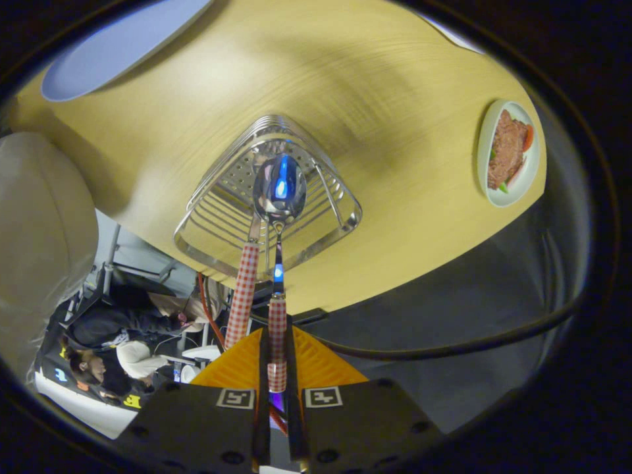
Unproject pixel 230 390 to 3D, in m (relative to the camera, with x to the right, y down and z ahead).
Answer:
(-0.029, 0.066, 0.056)

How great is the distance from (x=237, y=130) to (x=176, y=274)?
5.352ft

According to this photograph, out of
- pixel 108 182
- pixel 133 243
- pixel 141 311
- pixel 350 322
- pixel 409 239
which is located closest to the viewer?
pixel 108 182

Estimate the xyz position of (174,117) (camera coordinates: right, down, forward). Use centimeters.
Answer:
(-11.4, -12.1, 12.7)

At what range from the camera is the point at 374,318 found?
2.459 feet

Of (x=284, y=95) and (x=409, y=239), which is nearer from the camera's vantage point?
(x=284, y=95)

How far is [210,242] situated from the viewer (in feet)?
0.861

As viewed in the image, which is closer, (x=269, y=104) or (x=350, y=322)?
(x=269, y=104)

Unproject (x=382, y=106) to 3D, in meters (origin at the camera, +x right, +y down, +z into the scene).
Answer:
(0.065, -0.133, 0.154)

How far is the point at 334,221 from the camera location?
0.263 m

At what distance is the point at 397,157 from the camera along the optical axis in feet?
0.655

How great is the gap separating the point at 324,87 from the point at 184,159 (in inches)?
5.79

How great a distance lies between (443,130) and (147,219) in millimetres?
366

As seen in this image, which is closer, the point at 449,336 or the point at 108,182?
the point at 108,182

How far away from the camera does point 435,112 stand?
15.7 centimetres

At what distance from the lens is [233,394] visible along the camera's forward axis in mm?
54

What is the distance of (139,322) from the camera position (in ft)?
1.505

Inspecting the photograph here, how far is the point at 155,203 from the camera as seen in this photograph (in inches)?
7.60

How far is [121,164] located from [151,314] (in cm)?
62.6

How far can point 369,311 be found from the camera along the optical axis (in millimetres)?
780

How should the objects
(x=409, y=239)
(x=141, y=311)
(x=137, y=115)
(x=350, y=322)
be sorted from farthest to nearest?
(x=350, y=322)
(x=141, y=311)
(x=409, y=239)
(x=137, y=115)

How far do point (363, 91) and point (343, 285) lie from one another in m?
0.356

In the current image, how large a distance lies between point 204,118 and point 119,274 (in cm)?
81.1
